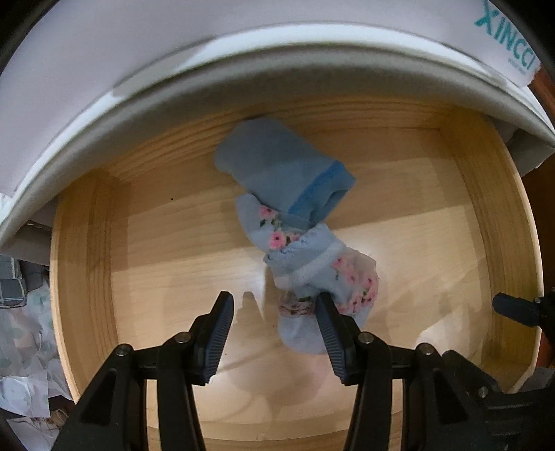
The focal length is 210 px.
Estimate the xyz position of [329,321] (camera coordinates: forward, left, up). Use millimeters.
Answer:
(90, -25, -38)

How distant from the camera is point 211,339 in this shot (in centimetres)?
7.7

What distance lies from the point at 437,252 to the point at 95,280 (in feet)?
0.941

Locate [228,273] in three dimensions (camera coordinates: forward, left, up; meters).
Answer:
(0.152, 0.033, -0.025)

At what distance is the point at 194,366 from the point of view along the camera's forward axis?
64 millimetres

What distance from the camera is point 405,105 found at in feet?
0.440

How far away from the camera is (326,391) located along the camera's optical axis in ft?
0.413

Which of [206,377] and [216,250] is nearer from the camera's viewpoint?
[206,377]

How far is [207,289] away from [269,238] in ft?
0.222

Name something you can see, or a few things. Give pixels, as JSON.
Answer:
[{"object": "wooden drawer", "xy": [87, 250]}]

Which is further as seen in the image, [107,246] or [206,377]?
[107,246]

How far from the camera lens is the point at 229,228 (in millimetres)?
158

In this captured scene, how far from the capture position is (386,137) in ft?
0.535

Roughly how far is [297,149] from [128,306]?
0.189 meters

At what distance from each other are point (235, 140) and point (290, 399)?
0.196 meters

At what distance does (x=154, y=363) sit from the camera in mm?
64

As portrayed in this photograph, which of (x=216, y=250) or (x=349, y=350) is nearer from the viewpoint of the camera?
(x=349, y=350)

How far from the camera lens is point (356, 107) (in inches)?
5.50
